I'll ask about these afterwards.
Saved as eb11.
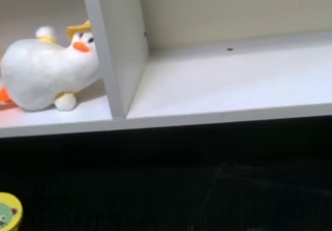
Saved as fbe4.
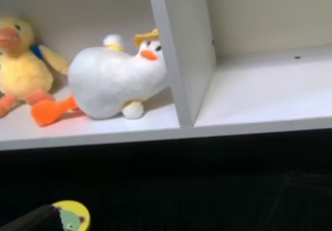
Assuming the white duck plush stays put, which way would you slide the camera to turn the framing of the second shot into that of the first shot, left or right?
Right
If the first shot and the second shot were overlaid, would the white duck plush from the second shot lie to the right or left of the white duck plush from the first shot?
Right
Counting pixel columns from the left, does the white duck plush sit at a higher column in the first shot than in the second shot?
No
